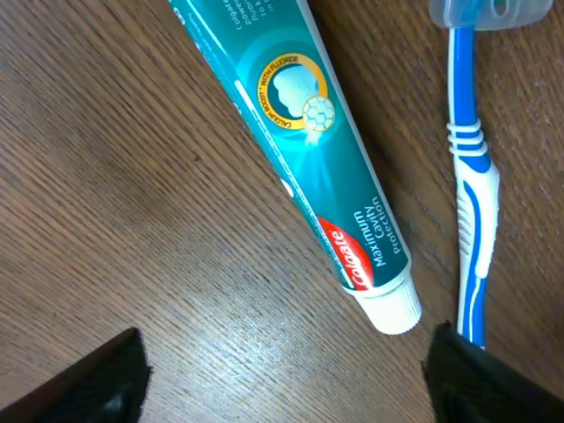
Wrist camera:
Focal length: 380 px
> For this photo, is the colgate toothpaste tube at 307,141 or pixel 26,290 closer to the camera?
Comparing the colgate toothpaste tube at 307,141 and pixel 26,290, the smaller distance from the camera belongs to the colgate toothpaste tube at 307,141.
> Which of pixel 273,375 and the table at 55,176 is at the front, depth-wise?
Of the table at 55,176 and pixel 273,375, the one nearer the lens is the table at 55,176.
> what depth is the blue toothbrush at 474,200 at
From the viewpoint of this photo, the blue toothbrush at 474,200 is 10.5 cm away.
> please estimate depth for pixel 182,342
The depth of pixel 182,342 is 13.4 cm.
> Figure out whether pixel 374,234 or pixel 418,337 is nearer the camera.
Of pixel 418,337 and pixel 374,234, the shallower in depth is pixel 374,234.
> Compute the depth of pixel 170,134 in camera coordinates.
Along the camera's viewing axis, pixel 170,134 is 10.1 cm out.
